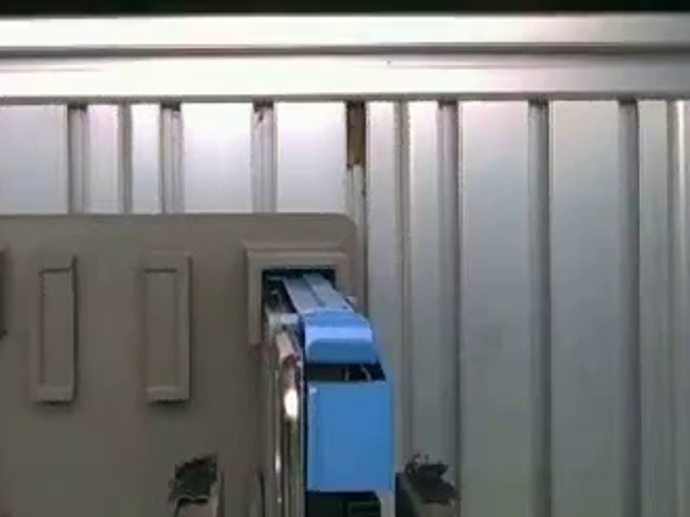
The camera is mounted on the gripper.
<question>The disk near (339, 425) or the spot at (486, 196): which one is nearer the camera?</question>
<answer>the disk near (339, 425)</answer>
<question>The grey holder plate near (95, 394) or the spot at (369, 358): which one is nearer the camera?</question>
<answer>the spot at (369, 358)</answer>
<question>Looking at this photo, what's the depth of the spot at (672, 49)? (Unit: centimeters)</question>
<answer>37 cm</answer>
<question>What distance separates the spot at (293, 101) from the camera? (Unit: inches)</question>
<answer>14 in</answer>
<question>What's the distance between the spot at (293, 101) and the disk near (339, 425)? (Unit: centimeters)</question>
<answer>18 cm</answer>
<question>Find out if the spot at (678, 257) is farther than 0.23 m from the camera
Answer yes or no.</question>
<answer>yes</answer>
